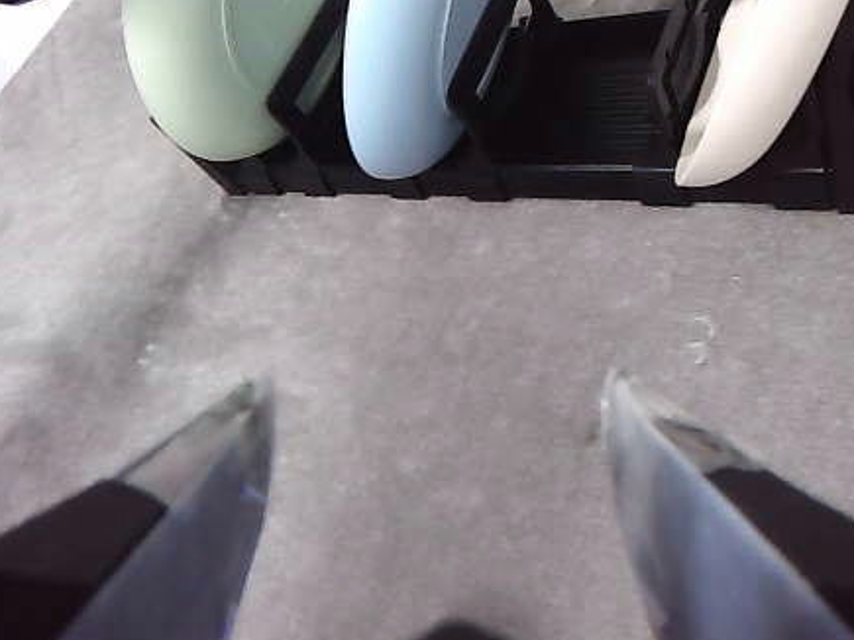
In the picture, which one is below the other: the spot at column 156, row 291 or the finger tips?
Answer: the finger tips
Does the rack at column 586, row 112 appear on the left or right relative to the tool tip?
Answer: right
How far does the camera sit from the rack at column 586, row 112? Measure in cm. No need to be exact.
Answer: around 46 cm
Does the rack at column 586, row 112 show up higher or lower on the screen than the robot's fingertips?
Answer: higher
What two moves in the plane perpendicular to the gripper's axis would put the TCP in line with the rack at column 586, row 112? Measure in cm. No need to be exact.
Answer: right: 8 cm, down: 4 cm
